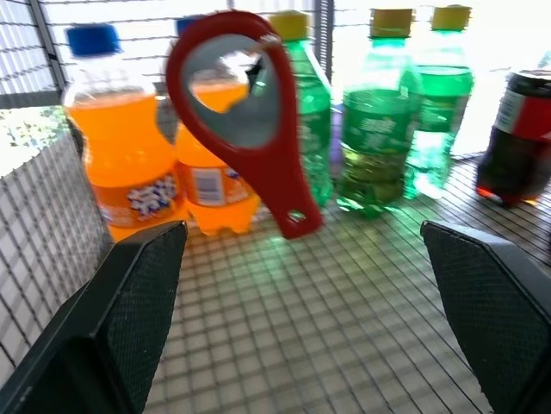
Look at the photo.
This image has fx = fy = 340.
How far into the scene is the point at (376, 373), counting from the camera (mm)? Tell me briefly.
Roughly 172 mm.
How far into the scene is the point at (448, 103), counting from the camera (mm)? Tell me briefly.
Roughly 280 mm.
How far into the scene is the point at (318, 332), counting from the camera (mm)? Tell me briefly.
Roughly 197 mm.
